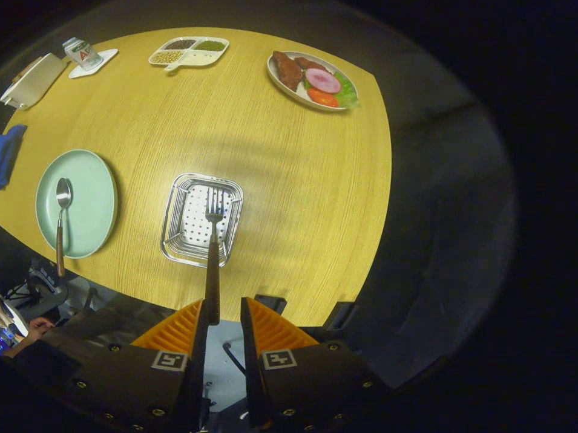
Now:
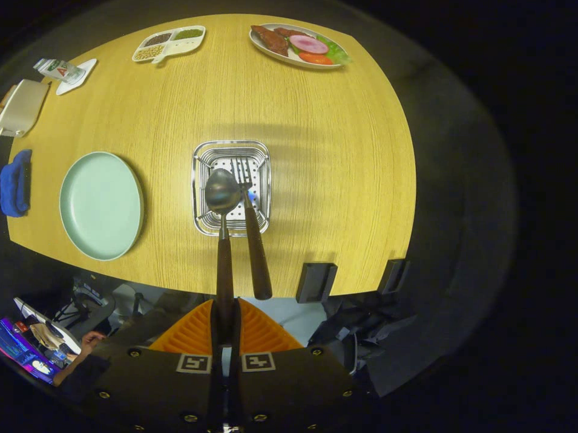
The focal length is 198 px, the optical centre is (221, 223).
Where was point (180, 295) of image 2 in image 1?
[134, 300]
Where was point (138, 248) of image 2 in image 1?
[103, 253]
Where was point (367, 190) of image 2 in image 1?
[330, 236]
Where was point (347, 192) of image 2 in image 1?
[310, 235]
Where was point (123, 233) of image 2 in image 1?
[91, 234]
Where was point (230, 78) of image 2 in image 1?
[233, 104]
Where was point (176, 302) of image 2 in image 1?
[129, 305]
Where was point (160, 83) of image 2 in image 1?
[165, 93]
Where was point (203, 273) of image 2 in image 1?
[160, 287]
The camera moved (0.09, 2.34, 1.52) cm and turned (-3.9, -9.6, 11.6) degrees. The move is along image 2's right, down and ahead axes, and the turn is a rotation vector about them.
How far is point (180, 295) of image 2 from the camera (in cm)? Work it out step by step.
Match in image 1: (134, 300)
Lens distortion: too large to triangulate
Depth by eye ≈ 94.0 cm
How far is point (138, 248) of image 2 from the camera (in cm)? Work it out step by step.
Match in image 1: (103, 253)
Lens distortion: too large to triangulate
Depth by eye ≈ 32.3 cm
